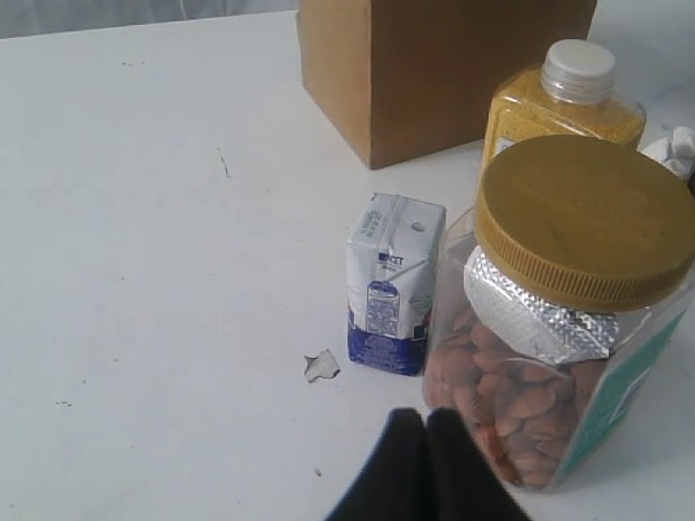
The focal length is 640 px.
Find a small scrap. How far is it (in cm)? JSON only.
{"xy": [320, 367], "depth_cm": 38.3}
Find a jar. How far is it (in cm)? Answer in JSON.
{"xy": [575, 300], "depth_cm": 24.4}
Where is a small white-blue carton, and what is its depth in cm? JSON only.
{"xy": [393, 280], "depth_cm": 32.7}
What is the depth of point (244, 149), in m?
0.53
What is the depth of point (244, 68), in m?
0.62
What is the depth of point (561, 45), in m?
0.36
